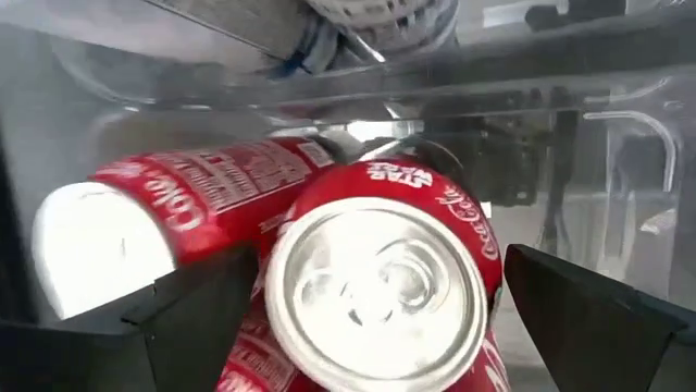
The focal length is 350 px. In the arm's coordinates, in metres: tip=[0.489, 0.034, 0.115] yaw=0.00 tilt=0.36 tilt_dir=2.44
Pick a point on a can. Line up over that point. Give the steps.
Can: pixel (385, 273)
Going straight down, the gripper lands at: (384, 261)
Gap right in the picture ≈ 0.004 m
Gap up in the picture ≈ 0.003 m
Picture right, in the arm's axes = (cos(yaw), sin(yaw)) = (cos(0.00), sin(0.00)) = (1.000, 0.000)
Picture up, in the arm's axes = (-sin(yaw), cos(yaw)) = (0.000, 1.000)
Move = gap right × picture right + gap up × picture up = 0.004 × (1.000, 0.000) + 0.003 × (0.000, 1.000) = (0.004, 0.003) m
Target = tip + move = (0.489, 0.034) + (0.004, 0.003) = (0.493, 0.037) m
Length of the move = √(0.004² + 0.003²) = 0.005 m
Already lined up (within 0.02 m)? 0.005 < 0.02, so yes
